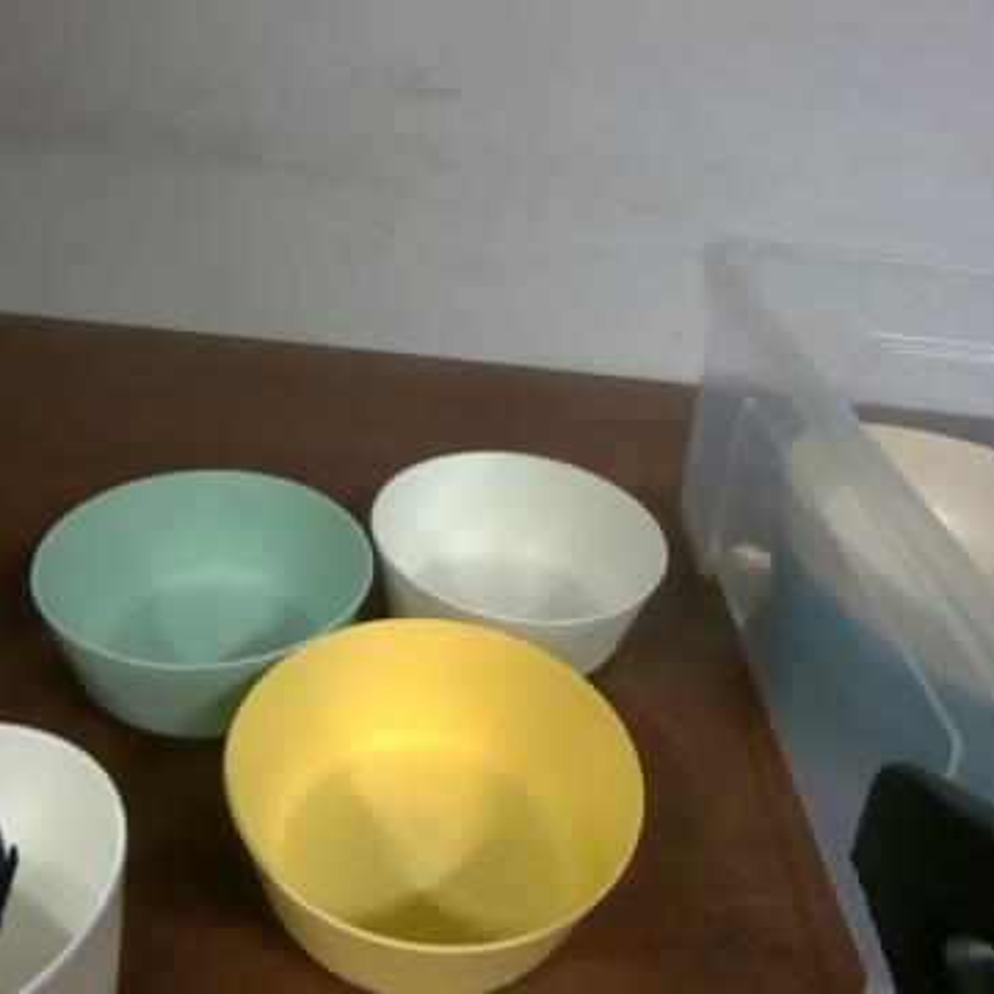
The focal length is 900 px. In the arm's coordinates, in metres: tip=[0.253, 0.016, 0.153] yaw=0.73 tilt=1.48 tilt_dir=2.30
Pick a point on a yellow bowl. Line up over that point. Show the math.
Yellow bowl: pixel (429, 755)
Where the gripper would land: below the image
Gap right in the image ≈ 0.011 m
Gap up in the image ≈ 0.154 m
Image right, in the arm's axes = (cos(yaw), sin(yaw)) = (cos(0.73), sin(0.73)) = (0.745, 0.667)
Image up, in the arm's axes = (-sin(yaw), cos(yaw)) = (-0.667, 0.745)
Move = gap right × image right + gap up × image up = 0.011 × (0.745, 0.667) + 0.154 × (-0.667, 0.745) = (-0.095, 0.122) m
New position = tip + move = (0.253, 0.016) + (-0.095, 0.122) = (0.158, 0.138) m
Distance to move = √((-0.095)² + 0.122²) = 0.155 m
Already lined up (within 0.02 m)? 0.155 ≥ 0.02, so no
